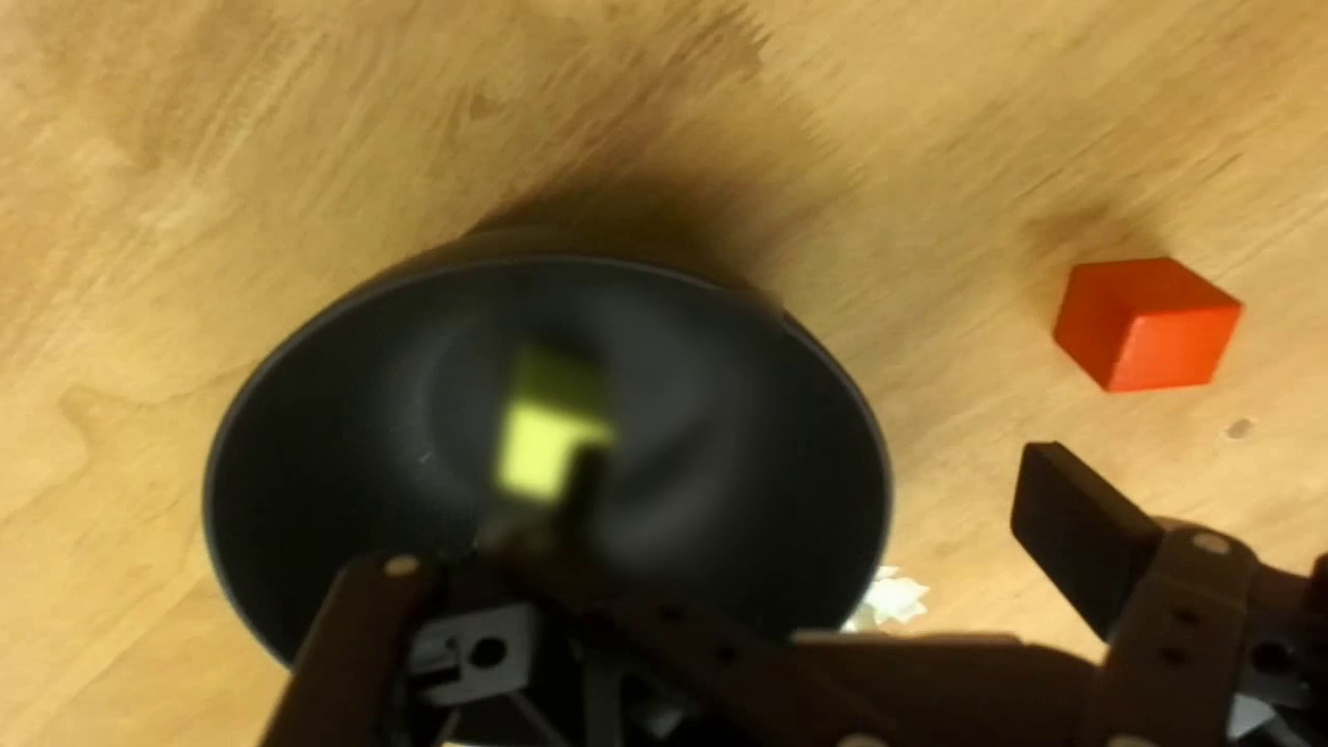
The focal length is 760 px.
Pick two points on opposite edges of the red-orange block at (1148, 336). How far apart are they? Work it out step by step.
Real size ≈ 4.1 cm
Opposite edges: (1142, 259), (1153, 388)
Size in pixels = √((1153 − 1142)² + (388 − 259)²) = 129 px
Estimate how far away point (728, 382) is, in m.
0.237
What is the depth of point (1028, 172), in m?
0.219
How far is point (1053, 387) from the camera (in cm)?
26.4
